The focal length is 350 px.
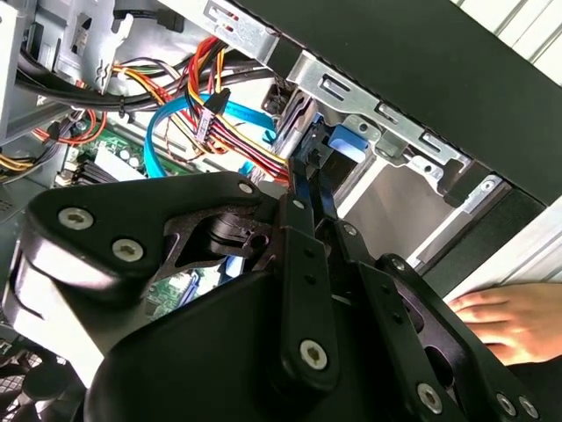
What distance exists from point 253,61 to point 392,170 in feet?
0.451

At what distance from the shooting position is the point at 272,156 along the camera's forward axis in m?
0.164

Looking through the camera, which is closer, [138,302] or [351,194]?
[138,302]

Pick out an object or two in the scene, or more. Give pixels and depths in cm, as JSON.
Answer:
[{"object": "disk", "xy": [338, 145], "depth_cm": 14.7}]

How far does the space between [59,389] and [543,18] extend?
1.709ft

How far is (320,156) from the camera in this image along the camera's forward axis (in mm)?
159

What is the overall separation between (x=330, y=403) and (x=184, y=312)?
0.110ft

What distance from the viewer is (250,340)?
0.232ft

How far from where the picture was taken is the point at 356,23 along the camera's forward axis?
0.375ft

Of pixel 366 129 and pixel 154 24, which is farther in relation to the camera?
pixel 154 24

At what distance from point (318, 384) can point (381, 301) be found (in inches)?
1.40

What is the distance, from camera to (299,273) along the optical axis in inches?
3.30

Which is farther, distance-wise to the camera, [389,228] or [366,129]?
[389,228]

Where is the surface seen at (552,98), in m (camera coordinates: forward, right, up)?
(0.124, 0.098, 0.040)

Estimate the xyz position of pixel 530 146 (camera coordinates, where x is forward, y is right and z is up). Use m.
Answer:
(0.133, 0.097, 0.024)

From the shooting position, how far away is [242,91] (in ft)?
0.941

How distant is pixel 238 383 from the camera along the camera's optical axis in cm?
6.2

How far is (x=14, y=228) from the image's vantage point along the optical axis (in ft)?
1.010
